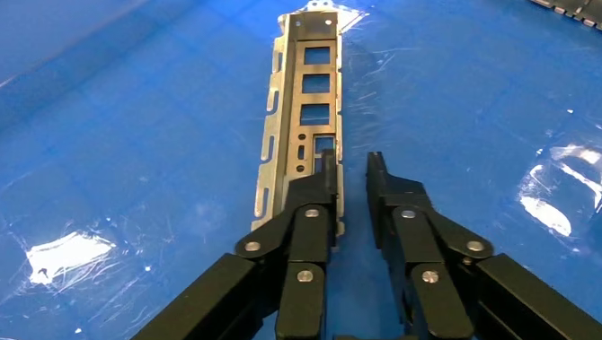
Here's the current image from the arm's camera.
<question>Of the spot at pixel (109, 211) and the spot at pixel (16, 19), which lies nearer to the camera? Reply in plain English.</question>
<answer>Looking at the spot at pixel (109, 211) and the spot at pixel (16, 19), what sits nearer the lens is the spot at pixel (109, 211).</answer>
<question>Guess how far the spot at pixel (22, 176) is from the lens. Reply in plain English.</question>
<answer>The spot at pixel (22, 176) sits 19.9 centimetres from the camera.</answer>
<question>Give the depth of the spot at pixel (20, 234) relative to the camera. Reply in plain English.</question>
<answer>The spot at pixel (20, 234) is at a depth of 18.3 centimetres.</answer>
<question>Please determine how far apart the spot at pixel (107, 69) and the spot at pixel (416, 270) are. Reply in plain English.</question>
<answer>The segment joining the spot at pixel (107, 69) and the spot at pixel (416, 270) has a length of 21.2 centimetres.</answer>
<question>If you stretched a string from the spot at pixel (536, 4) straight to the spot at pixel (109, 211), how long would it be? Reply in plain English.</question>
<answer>In the real scene, the spot at pixel (536, 4) and the spot at pixel (109, 211) are separated by 26.0 centimetres, point to point.</answer>
